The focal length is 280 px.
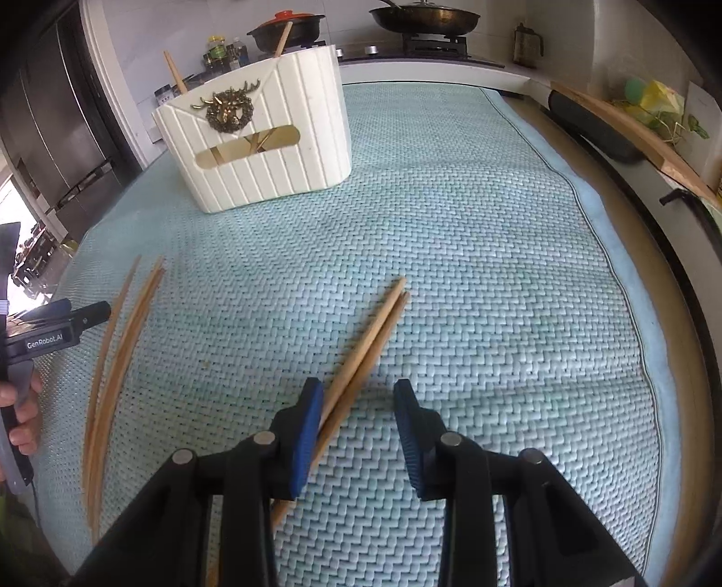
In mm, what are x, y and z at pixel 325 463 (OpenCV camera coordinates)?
(-15, 70, 116)

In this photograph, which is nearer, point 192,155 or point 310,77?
point 310,77

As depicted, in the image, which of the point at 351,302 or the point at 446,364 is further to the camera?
the point at 351,302

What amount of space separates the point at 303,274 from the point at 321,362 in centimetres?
6.3

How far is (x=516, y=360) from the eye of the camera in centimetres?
13.0

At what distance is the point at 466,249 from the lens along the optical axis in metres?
0.175

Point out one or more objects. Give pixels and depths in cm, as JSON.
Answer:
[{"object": "teal mat", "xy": [474, 271], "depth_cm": 16.4}, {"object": "cream holder", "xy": [257, 136], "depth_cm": 17.7}]

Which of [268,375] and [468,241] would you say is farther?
[468,241]

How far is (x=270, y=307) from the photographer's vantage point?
6.61 inches

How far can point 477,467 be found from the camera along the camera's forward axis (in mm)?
62

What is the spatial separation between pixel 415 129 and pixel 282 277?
27.1 centimetres

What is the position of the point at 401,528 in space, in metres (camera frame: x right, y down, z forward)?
(0.020, 0.096, 0.095)

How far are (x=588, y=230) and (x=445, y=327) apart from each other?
180mm

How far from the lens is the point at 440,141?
271 millimetres

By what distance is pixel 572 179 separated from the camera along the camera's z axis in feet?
0.675

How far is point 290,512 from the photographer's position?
104 millimetres

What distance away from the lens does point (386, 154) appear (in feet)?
0.847

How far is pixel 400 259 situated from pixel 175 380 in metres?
0.166
